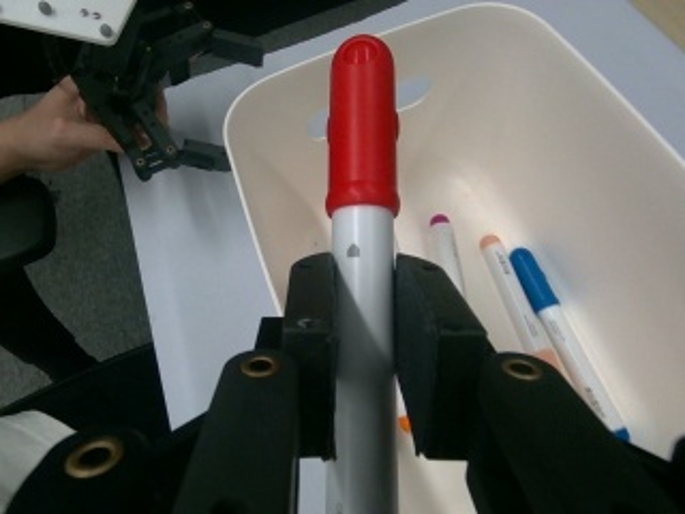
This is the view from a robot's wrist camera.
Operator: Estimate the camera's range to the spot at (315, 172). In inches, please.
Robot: approximately 12.6 inches
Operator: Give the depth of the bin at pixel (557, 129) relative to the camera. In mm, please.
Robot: approximately 270 millimetres
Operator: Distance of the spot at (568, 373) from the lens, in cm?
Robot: approximately 29.6 centimetres
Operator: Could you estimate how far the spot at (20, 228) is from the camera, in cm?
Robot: approximately 35.9 centimetres
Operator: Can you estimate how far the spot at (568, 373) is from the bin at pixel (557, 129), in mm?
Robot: approximately 148 millimetres
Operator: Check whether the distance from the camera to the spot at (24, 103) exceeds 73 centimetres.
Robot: yes
